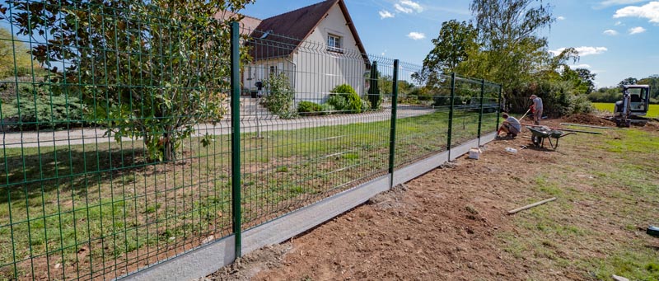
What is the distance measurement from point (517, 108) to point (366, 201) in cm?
2273

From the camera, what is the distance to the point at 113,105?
5230mm

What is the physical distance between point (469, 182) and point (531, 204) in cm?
126

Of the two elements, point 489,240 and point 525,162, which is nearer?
point 489,240

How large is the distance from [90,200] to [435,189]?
4.92 metres

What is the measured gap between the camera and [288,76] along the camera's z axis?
143 inches

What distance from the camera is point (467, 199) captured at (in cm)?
491

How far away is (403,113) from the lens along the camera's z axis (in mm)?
5496

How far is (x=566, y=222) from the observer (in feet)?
13.6

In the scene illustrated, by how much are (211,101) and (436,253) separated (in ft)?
13.2

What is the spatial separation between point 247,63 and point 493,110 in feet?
28.6

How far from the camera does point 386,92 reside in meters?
4.97

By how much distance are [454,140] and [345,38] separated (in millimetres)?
15963

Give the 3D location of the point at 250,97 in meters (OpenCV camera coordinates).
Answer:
(-0.80, -0.43, 3.32)

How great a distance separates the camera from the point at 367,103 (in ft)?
15.5

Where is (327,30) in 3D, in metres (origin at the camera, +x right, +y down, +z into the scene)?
(-0.13, -6.91, 20.66)

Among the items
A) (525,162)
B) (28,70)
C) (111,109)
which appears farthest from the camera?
(525,162)

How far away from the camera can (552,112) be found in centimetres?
2139

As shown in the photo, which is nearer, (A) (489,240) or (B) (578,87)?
(A) (489,240)

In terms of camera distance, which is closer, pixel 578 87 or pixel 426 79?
pixel 426 79

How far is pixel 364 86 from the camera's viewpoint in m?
4.67

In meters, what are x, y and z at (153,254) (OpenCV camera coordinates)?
(-1.56, 1.01, 2.93)

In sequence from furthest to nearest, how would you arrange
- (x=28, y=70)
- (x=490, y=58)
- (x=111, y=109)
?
(x=490, y=58)
(x=111, y=109)
(x=28, y=70)
